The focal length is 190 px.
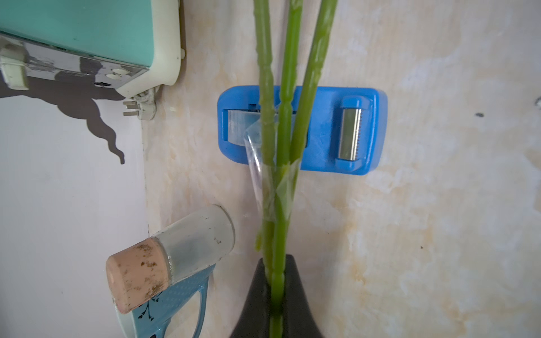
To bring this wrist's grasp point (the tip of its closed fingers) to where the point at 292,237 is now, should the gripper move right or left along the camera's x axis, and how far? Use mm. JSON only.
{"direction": "right", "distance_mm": 19}

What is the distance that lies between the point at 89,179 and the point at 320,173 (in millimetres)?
437

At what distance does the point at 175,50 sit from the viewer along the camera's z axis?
0.734 feet

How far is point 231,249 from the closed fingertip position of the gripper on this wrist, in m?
0.160

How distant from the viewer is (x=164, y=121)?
1.005 ft

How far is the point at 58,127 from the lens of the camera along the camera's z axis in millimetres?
315

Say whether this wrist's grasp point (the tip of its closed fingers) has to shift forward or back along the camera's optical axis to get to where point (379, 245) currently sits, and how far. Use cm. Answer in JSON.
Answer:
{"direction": "forward", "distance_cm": 4.4}

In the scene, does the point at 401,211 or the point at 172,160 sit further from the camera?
the point at 172,160

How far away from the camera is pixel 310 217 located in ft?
0.559

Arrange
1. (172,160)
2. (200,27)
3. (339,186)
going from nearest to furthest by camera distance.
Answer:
(339,186), (200,27), (172,160)

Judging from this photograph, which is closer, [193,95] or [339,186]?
[339,186]

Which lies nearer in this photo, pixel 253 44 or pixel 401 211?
pixel 401 211

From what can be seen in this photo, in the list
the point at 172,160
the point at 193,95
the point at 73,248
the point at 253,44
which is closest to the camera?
the point at 253,44

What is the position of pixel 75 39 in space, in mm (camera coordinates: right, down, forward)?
(-177, -103, 169)

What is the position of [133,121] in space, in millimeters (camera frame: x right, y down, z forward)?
(-286, -78, 389)

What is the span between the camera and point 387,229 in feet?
0.442

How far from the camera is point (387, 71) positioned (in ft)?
0.399

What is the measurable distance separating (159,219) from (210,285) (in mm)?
171

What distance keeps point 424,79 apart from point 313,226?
4.99 inches

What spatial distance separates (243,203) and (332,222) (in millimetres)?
104

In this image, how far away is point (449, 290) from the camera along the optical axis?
119 millimetres

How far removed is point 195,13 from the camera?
224 millimetres

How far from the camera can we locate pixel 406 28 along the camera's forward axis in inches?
4.46

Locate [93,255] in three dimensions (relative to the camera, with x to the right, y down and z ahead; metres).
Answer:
(-0.368, 0.181, 0.387)

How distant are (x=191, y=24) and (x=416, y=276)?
1.052 ft

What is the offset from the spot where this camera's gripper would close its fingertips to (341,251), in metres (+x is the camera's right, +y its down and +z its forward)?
(0.057, 0.019, 0.062)

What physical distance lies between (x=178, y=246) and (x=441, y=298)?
214 millimetres
